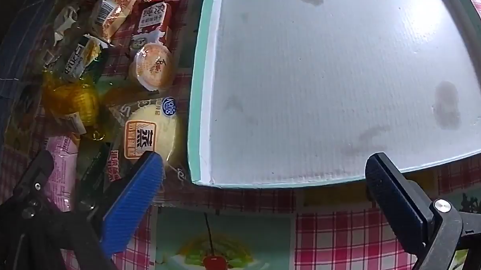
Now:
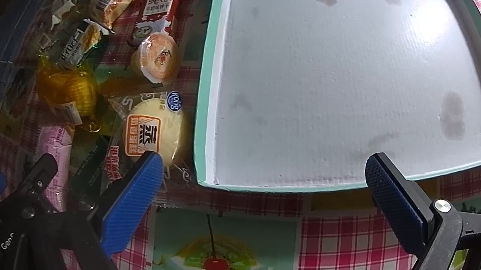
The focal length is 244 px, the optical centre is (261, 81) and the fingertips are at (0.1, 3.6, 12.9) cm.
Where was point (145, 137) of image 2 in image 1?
[142, 141]
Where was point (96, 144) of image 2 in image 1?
[99, 151]
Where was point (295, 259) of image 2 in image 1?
[291, 255]
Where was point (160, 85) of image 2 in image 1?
[156, 92]
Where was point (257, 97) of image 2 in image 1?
[249, 98]
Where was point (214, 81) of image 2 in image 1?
[206, 85]
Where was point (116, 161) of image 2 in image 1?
[117, 164]
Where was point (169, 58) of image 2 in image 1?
[164, 66]
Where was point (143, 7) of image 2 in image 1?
[138, 20]
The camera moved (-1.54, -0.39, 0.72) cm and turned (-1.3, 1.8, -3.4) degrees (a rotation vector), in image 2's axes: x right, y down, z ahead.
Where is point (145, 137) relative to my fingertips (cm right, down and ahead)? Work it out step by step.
Match in image 1: (142, 141)
Lens distortion: too large to triangulate
Estimated depth ≈ 15.2 cm
Right of the camera ≈ -8.0 cm
Down from the camera ≈ 3.9 cm
Offset = (right, down, depth) - fingertips = (-8.0, 3.9, 15.2) - (0.1, 3.6, 12.9) = (-8.1, 0.3, 2.3) cm
Between the fingers? no
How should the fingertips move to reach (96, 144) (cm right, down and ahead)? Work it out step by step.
Match in image 1: (99, 151)
Lens distortion: too large to triangulate
Estimated depth ≈ 17.1 cm
Right of the camera ≈ -14.3 cm
Down from the camera ≈ 5.5 cm
Offset = (right, down, depth) - fingertips = (-14.3, 5.5, 17.1) - (0.1, 3.6, 12.9) = (-14.4, 1.9, 4.2) cm
Between the fingers? no
